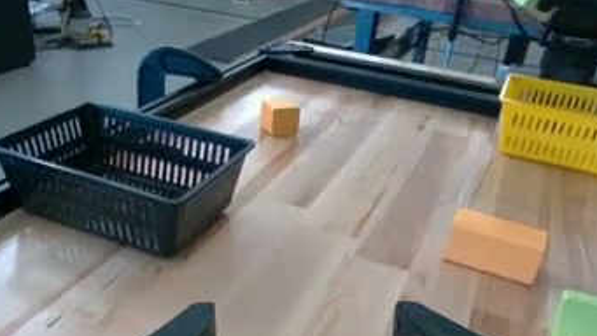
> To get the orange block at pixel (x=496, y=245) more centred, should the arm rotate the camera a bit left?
no
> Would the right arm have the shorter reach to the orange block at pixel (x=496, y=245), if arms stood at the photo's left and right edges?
yes
